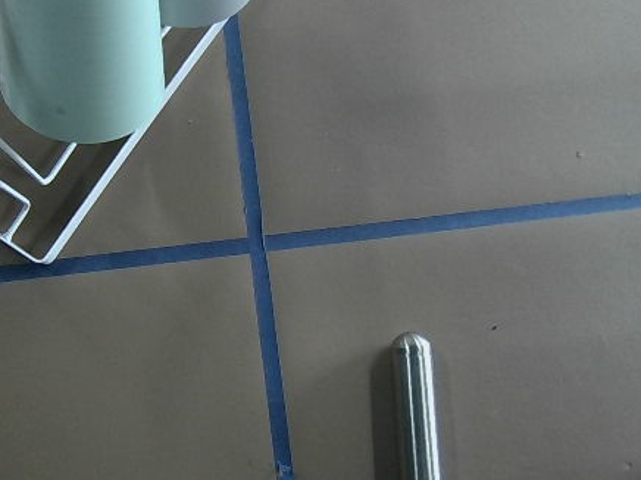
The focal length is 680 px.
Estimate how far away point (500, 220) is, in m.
0.418
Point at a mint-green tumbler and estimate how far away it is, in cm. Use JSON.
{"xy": [81, 62], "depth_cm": 27.7}
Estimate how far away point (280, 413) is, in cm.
39.9
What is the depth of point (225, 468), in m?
0.394
